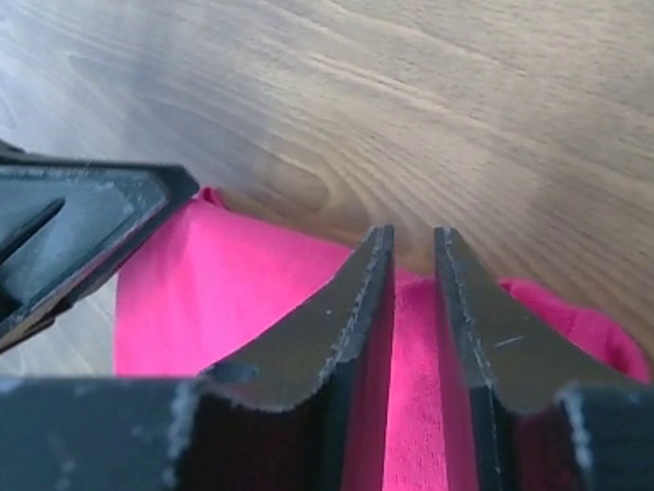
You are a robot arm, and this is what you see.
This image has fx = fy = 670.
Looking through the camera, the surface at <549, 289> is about 191mm away.
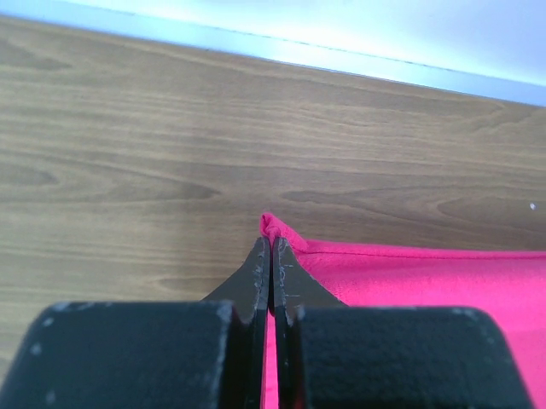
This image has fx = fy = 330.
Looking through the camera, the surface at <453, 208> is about 286mm away.
